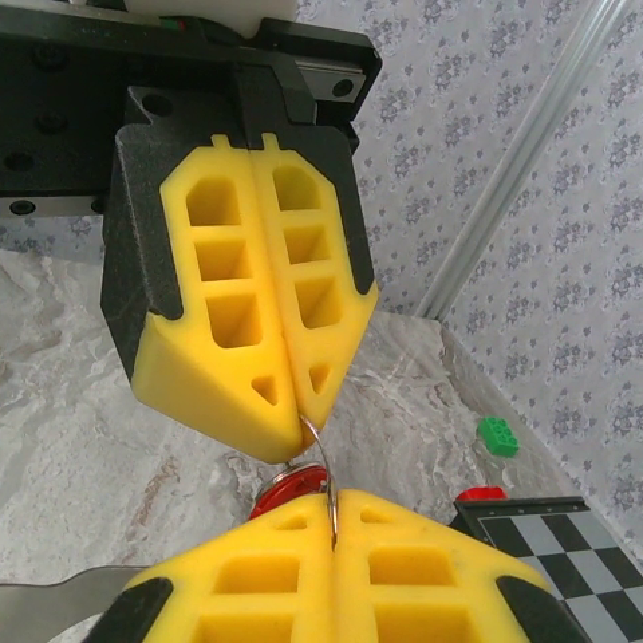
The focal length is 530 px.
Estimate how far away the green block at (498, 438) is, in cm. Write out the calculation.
True size ≈ 5.4 cm
Edges: (486, 417), (509, 456)
Size in the image = √((509 - 486)² + (456 - 417)²) = 45 px
Depth = focal length × true size / size in the image = 530 × 5.4 / 45 = 63.6 cm
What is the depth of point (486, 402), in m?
0.735
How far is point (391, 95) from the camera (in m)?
0.701
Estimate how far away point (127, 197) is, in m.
0.096
